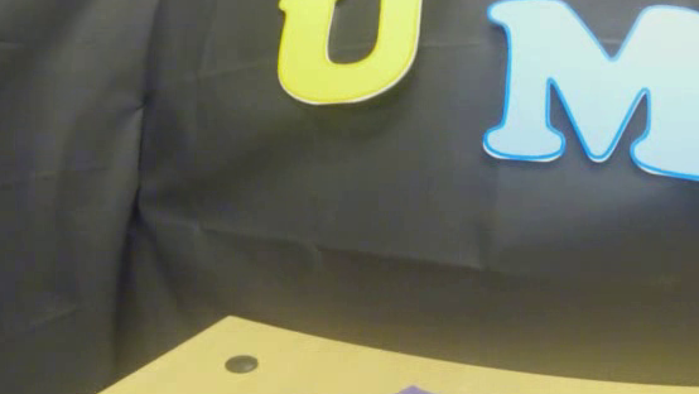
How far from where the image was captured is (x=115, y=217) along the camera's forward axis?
92.3cm

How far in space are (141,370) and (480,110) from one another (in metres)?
0.694

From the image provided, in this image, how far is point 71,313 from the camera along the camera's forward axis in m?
0.873

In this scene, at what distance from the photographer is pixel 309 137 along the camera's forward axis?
2.298 ft

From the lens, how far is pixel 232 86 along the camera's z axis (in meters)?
0.785

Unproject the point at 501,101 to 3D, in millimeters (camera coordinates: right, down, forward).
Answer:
(214, -166, 551)

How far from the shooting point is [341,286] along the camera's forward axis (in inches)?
26.77

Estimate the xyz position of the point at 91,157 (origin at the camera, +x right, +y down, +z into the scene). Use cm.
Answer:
(-66.5, -15.1, 89.2)

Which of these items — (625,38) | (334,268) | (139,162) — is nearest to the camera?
(625,38)

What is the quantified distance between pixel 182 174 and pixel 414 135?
529 millimetres

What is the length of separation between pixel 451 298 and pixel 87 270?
2.992 feet

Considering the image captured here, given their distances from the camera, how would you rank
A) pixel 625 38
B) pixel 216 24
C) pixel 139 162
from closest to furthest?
pixel 625 38 < pixel 216 24 < pixel 139 162

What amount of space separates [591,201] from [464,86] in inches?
10.47

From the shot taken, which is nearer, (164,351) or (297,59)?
(297,59)

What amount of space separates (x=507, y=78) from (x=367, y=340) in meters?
0.537

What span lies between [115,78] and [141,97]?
0.339 feet

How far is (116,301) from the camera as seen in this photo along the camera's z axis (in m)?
0.908

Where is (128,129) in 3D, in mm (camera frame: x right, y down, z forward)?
(-581, -226, 943)

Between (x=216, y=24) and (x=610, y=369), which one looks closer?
(x=610, y=369)

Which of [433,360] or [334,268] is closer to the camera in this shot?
[433,360]

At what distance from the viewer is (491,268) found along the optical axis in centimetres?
55.6

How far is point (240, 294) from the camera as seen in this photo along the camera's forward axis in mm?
782

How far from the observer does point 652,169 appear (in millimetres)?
432
